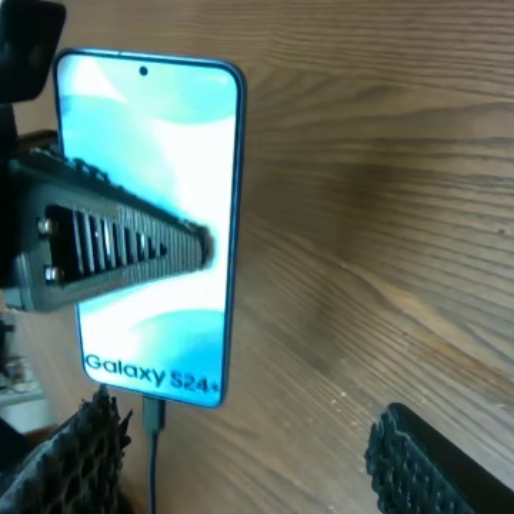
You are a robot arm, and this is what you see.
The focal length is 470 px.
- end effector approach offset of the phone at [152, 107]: 112mm
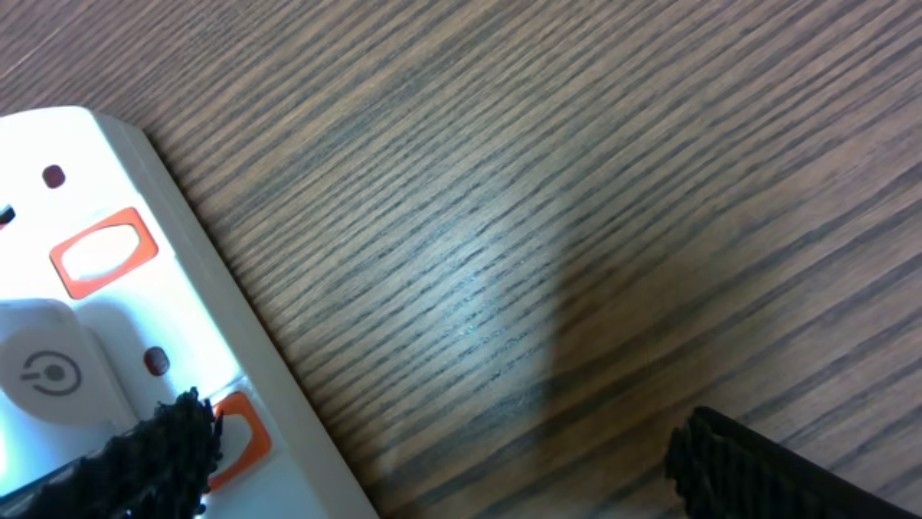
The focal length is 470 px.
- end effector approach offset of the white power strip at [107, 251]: 30mm
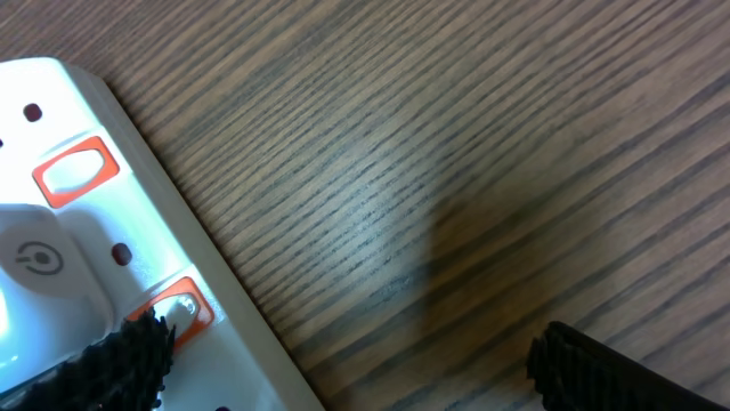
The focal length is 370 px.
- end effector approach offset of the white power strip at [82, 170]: 34mm
